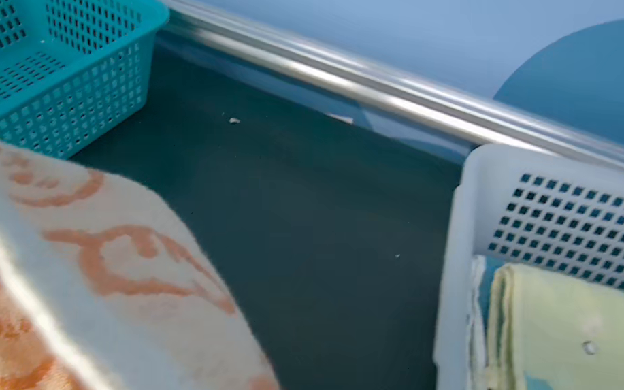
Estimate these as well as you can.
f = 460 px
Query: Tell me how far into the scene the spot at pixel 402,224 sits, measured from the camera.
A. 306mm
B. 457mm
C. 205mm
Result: B
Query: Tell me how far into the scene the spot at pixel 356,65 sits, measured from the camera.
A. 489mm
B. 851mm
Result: A
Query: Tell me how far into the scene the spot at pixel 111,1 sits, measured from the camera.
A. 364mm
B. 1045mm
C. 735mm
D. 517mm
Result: D
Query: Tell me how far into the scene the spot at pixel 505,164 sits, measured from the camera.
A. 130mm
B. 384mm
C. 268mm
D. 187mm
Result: B
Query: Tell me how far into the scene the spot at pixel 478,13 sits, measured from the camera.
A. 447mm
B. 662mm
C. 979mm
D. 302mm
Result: A
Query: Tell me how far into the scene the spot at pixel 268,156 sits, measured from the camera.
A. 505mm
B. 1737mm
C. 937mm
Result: A
